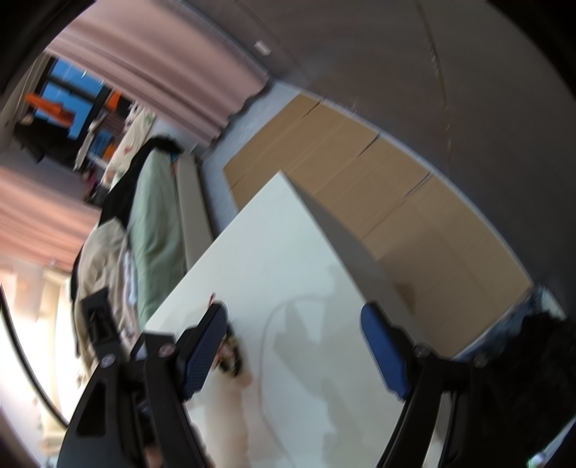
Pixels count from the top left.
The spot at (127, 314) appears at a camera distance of 45.5 cm.
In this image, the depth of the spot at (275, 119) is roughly 111.7 cm.
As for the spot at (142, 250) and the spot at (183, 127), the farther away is the spot at (183, 127).
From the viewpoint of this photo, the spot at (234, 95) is 125.0 cm away.
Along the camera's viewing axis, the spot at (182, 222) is 81.9 cm out.
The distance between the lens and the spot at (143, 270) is 53.4 cm.
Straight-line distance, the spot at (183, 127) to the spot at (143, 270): 115.1 cm.
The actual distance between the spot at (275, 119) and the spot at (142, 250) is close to 99.1 cm.
